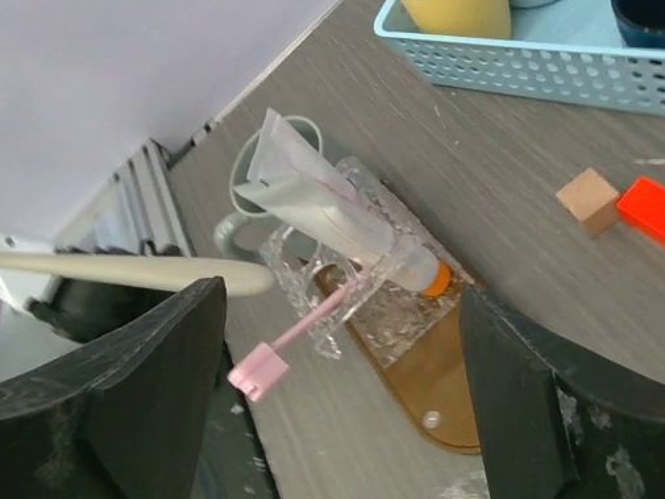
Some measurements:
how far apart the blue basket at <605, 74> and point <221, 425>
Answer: 17 inches
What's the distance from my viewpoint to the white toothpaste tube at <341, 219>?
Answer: 13 inches
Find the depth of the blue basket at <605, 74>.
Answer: 15 inches
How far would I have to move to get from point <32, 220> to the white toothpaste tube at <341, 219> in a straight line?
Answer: 26 inches
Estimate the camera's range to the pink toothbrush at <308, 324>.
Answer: 14 inches
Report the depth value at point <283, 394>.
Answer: 20 inches
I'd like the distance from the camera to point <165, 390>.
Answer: 4 inches
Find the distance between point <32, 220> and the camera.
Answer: 32 inches
